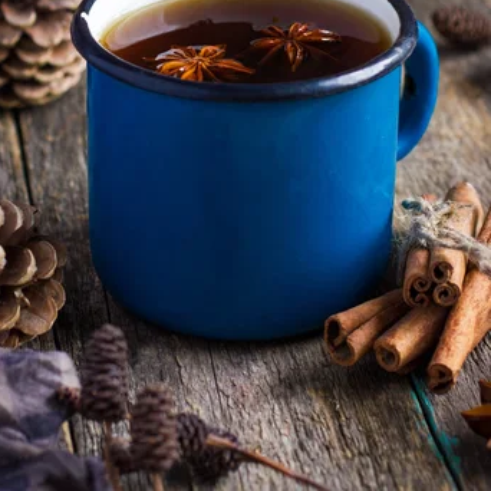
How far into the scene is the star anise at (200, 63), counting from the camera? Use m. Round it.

0.45 m.

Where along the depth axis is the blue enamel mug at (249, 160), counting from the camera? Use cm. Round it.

43 cm.

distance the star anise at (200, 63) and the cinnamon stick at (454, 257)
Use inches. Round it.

3 in.

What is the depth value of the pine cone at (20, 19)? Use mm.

557 mm.

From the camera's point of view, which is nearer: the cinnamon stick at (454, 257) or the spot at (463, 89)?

The cinnamon stick at (454, 257).

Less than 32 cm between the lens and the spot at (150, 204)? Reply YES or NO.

NO.

